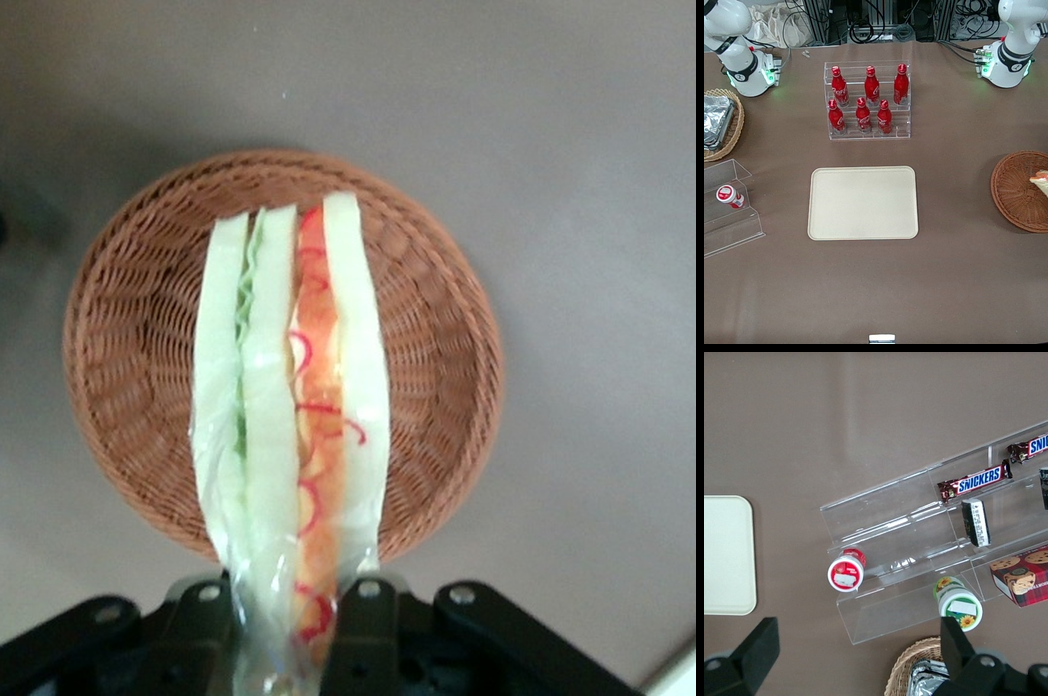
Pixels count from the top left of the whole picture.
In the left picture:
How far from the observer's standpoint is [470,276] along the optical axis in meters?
0.33

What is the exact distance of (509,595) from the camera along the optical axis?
0.45 metres

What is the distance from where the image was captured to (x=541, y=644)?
0.314 feet

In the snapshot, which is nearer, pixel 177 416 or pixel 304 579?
pixel 304 579

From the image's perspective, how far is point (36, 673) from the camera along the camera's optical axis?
0.299ft

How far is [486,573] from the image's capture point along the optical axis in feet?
1.47

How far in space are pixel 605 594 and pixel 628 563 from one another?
3.3 centimetres

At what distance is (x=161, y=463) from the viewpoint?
16.70 inches

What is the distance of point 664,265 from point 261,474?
1.123 ft

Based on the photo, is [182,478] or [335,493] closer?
[335,493]

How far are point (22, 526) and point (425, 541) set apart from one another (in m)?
0.34

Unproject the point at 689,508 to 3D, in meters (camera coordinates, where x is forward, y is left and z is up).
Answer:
(0.411, -0.258, -0.121)

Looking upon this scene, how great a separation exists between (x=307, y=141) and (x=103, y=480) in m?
0.32

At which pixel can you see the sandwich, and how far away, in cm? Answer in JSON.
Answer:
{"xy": [291, 435], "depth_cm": 13.4}

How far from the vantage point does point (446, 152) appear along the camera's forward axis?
36.8cm

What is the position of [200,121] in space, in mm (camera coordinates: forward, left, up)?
(382, 99, 152)

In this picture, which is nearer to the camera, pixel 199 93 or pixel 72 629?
pixel 72 629

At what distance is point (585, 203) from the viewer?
0.36 meters
